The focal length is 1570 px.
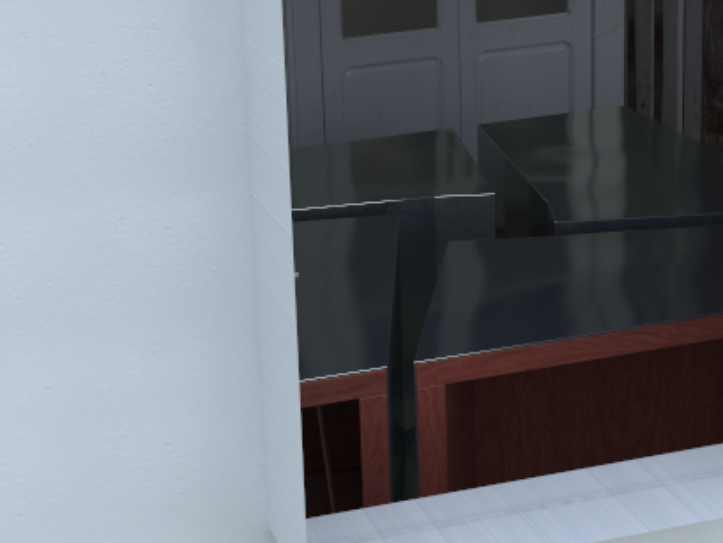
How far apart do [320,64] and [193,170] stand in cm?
315

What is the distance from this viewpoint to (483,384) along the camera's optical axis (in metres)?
3.89

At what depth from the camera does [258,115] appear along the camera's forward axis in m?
2.27

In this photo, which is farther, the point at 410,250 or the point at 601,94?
the point at 601,94

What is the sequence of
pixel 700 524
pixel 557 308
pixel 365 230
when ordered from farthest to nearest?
1. pixel 365 230
2. pixel 557 308
3. pixel 700 524

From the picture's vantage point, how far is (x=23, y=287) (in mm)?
2306

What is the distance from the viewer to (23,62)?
2.19 m

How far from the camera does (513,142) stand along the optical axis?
4.53 meters

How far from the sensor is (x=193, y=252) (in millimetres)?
2381

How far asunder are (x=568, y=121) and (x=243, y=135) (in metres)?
2.51

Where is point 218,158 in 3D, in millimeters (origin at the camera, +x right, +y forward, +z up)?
(-212, 2341, 167)

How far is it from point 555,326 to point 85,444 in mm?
1243

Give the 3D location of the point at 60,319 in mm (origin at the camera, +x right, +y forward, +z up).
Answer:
(-448, 2345, -74)

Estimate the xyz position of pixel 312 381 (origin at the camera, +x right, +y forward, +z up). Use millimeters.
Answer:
(-99, 3137, -211)

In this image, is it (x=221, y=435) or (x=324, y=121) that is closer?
(x=221, y=435)

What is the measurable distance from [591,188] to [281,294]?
1.99 meters

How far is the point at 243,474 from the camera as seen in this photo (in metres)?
2.54

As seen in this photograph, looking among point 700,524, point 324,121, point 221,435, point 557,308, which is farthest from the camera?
point 324,121

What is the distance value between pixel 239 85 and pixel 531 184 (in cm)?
198

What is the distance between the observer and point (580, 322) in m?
3.37

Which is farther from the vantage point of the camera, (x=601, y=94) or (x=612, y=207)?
(x=601, y=94)

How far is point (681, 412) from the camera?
3.99 m

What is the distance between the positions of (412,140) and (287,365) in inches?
91.2
